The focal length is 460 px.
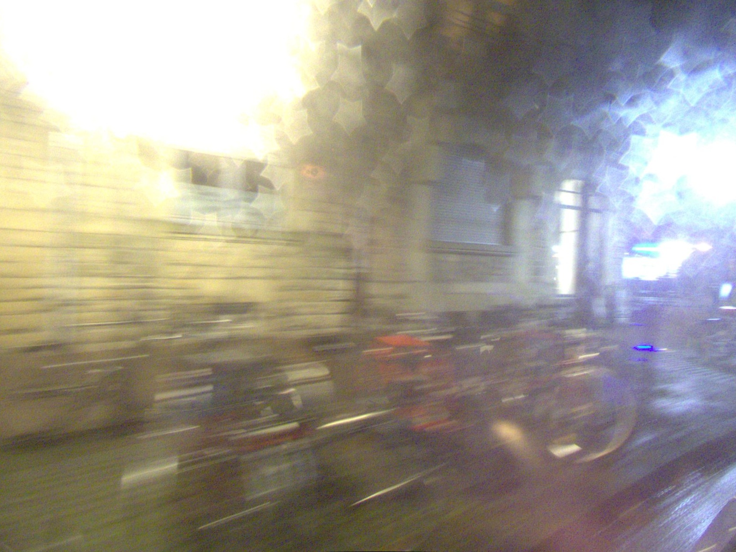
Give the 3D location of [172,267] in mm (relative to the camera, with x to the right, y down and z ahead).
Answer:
(-2656, -113, 6301)

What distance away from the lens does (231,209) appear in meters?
7.06

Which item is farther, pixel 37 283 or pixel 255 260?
pixel 255 260

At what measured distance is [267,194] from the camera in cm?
740

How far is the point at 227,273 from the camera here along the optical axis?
6733mm

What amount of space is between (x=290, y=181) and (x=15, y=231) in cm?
364

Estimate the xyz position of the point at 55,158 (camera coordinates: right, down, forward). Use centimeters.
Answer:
(-381, -137, 567)

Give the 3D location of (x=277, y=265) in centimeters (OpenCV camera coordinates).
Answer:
(-141, -16, 720)

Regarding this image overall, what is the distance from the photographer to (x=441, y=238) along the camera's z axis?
8.89m

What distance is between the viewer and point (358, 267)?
8211 millimetres

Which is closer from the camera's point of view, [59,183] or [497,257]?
[59,183]

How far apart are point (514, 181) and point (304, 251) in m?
5.14

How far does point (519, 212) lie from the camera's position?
9885 mm

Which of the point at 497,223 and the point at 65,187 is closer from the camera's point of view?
the point at 65,187

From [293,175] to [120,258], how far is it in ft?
9.25

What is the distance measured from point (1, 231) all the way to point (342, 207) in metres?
4.58

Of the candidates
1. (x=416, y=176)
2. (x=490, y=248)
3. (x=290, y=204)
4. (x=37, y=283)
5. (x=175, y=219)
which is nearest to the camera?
(x=37, y=283)

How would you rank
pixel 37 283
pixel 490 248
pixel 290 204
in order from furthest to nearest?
pixel 490 248 → pixel 290 204 → pixel 37 283

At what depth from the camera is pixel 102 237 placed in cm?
580

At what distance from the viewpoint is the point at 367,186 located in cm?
817

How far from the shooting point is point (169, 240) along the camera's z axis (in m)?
6.29

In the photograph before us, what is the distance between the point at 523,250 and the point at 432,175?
305 centimetres

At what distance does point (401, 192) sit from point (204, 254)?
12.4 feet
